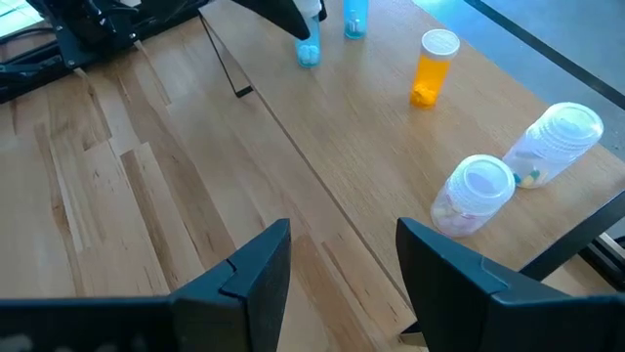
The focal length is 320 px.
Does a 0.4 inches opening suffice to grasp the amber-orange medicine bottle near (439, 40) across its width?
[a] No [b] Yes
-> a
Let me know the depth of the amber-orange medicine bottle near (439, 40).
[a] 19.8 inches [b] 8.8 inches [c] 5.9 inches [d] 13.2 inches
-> b
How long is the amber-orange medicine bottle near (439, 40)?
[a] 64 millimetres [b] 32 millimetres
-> a
